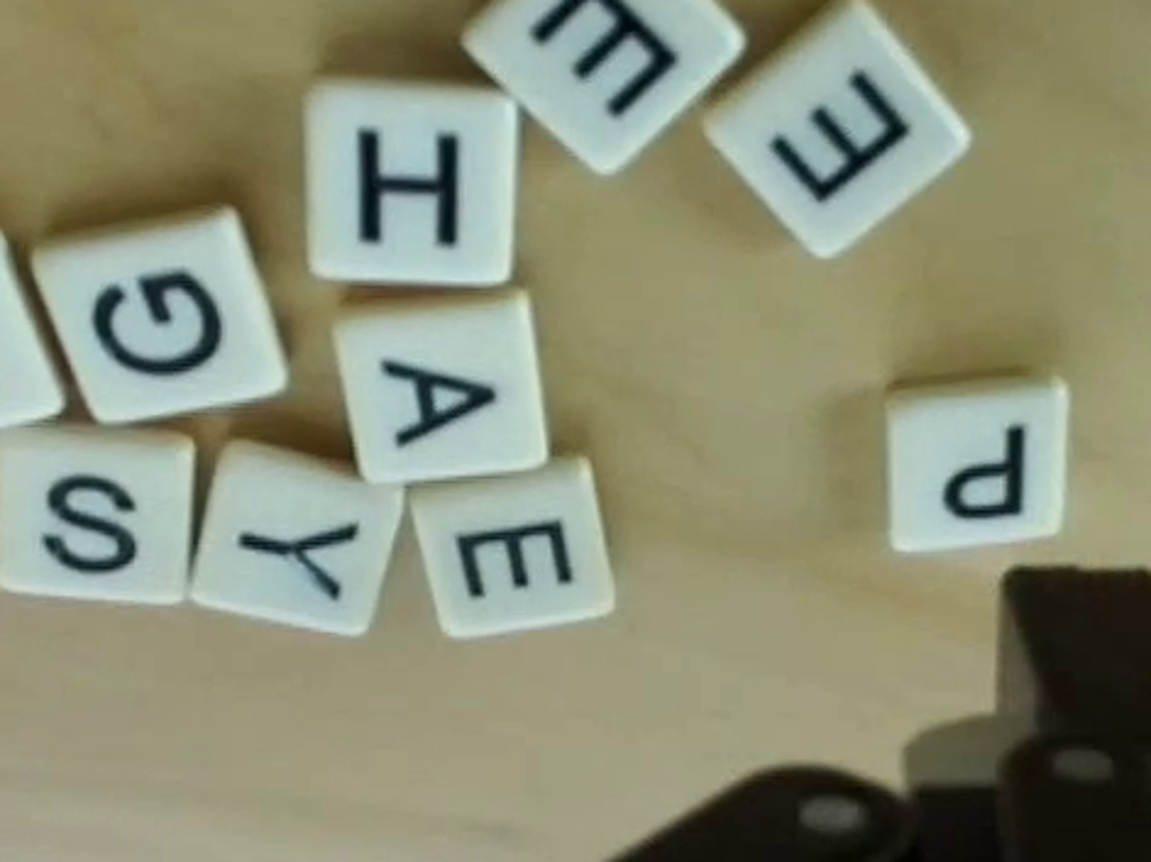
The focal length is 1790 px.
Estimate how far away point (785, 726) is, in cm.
21.0
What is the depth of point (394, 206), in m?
0.17
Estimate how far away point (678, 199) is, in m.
0.17
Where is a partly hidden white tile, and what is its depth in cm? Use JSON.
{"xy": [299, 538], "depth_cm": 18.3}
